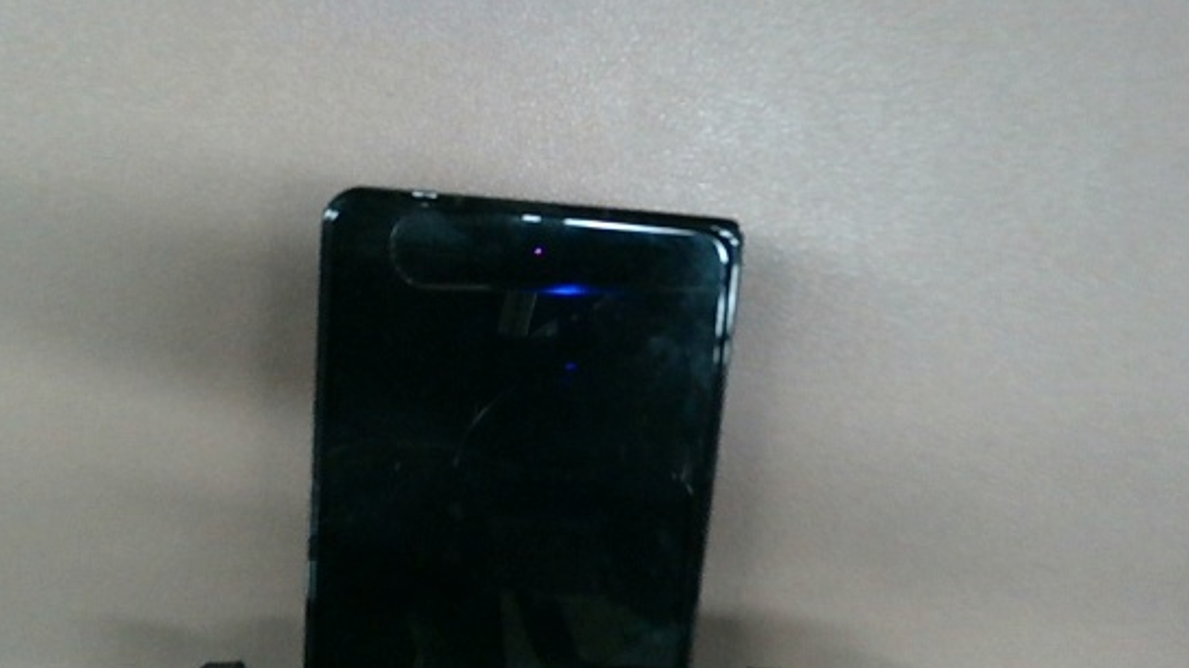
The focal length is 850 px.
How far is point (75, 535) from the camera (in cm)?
16.5
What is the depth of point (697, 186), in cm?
15.0
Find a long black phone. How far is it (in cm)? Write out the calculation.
Pixel: (511, 463)
Opposite edges: (309, 541), (701, 562)
Apparent size = √((701 − 309)² + (562 − 541)²) = 393 px
Physical size ≈ 6.7 cm
Depth = focal length × physical size / apparent size = 850 × 6.7 / 393 = 14.5 cm
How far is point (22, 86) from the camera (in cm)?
15.0
